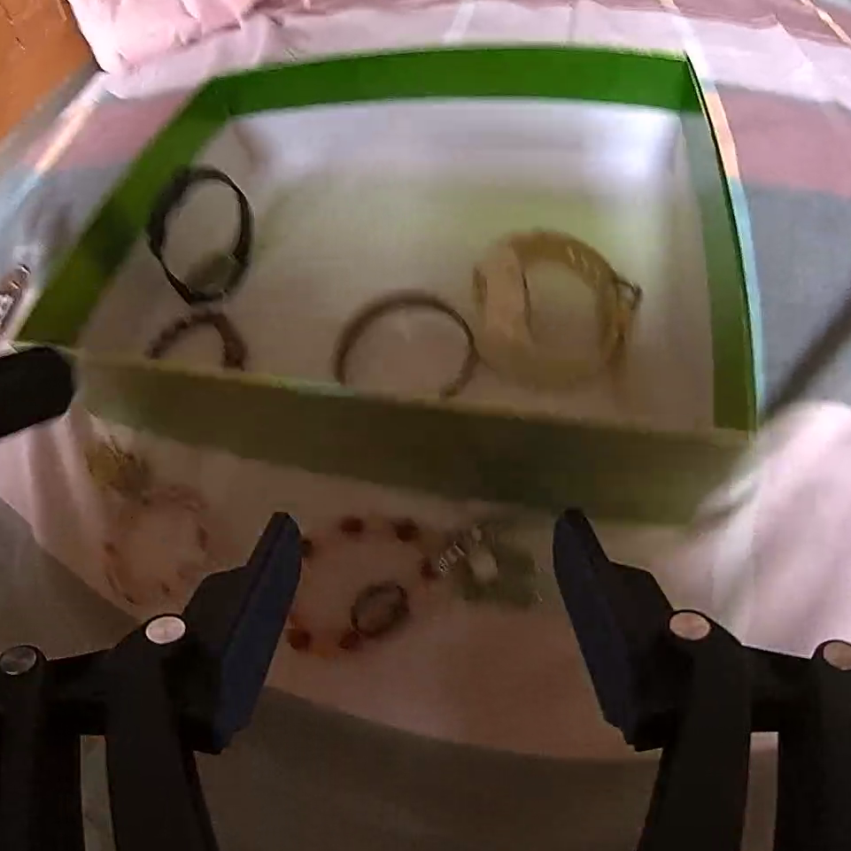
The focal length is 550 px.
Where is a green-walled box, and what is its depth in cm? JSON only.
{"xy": [439, 69], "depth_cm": 25.0}
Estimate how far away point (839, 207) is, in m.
0.233
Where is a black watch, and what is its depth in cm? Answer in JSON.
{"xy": [199, 242], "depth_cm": 30.0}
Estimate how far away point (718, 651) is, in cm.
6.6
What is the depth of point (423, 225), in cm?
27.1
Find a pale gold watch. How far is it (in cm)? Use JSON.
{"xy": [549, 316], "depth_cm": 22.9}
